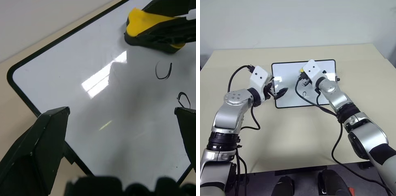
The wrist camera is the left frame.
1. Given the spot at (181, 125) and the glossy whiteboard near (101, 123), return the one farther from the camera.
The glossy whiteboard near (101, 123)
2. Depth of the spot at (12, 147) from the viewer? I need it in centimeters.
6.4 centimeters
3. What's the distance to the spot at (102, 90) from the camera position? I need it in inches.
6.6 inches
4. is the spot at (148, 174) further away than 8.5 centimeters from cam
Yep
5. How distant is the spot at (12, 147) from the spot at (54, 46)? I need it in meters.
0.125 meters
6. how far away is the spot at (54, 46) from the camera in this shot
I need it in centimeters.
16.7 centimeters
